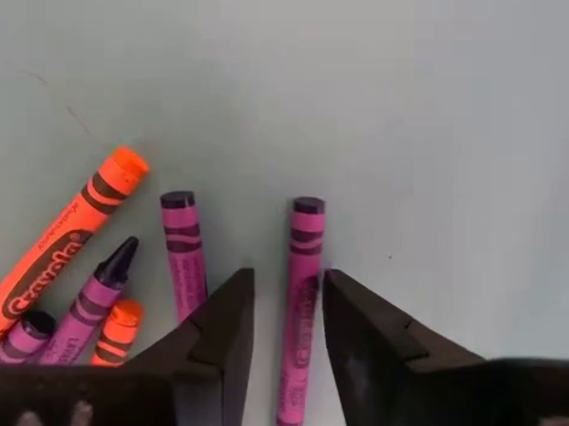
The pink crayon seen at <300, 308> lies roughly 0.8 centimeters from the fingertips.
